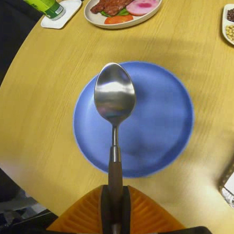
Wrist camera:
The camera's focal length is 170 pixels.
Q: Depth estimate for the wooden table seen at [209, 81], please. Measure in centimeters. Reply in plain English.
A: The distance from the camera to the wooden table seen at [209, 81] is 26.0 cm.
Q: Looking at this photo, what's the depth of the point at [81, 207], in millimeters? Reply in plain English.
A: From the lens, the point at [81, 207] is about 99 mm away.
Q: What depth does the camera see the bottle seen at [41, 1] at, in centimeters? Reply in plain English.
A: Looking through the camera, the bottle seen at [41, 1] is about 34.9 cm away.
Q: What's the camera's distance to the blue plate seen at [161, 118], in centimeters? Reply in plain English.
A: The blue plate seen at [161, 118] sits 27.1 cm from the camera.
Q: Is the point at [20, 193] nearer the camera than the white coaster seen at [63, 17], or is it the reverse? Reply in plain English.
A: Out of the point at [20, 193] and the white coaster seen at [63, 17], closest to the camera is the white coaster seen at [63, 17].
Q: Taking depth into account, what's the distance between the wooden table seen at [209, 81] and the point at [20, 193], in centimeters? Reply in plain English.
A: Between the wooden table seen at [209, 81] and the point at [20, 193], the distance is 137.4 cm.
